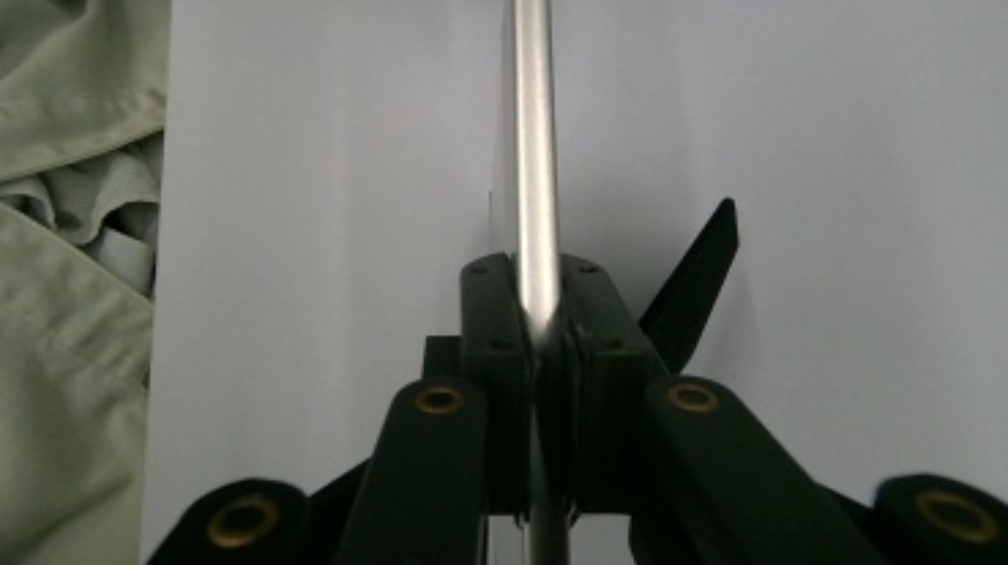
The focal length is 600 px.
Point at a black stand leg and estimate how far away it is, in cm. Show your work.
Pixel: (692, 285)
Edge pixels: (674, 271), (718, 293)
Span in the image = sqrt((718 - 674)**2 + (293 - 271)**2) = 49 px
Real span ~ 2.0 cm
Distance = focal length * real span / span in the image = 600 * 2.0 / 49 = 24.5 cm
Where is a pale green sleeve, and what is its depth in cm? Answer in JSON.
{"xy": [9, 274], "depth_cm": 28.0}
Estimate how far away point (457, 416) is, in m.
0.068
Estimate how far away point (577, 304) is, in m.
0.089
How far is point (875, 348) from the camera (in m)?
0.238
